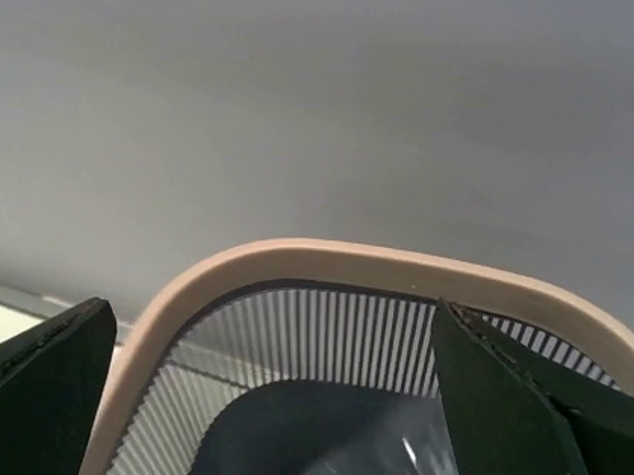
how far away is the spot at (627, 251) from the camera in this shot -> That's 377 mm.
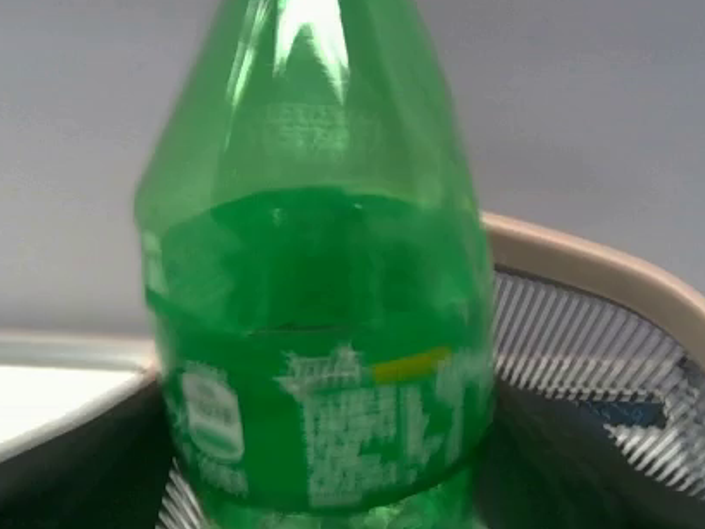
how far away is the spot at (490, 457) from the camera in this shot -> That's 116 mm.
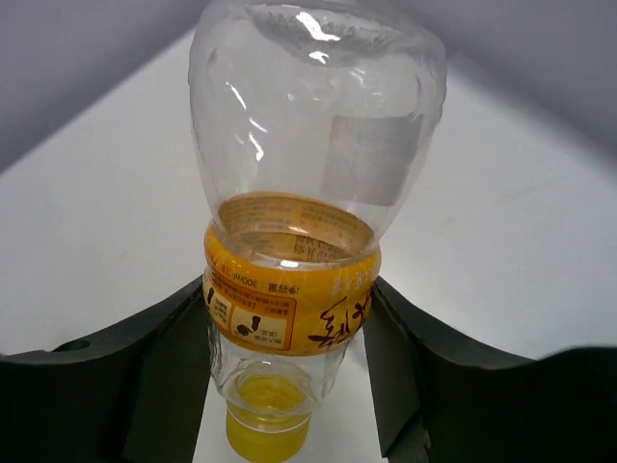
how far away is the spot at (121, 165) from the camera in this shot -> That's 544 mm.
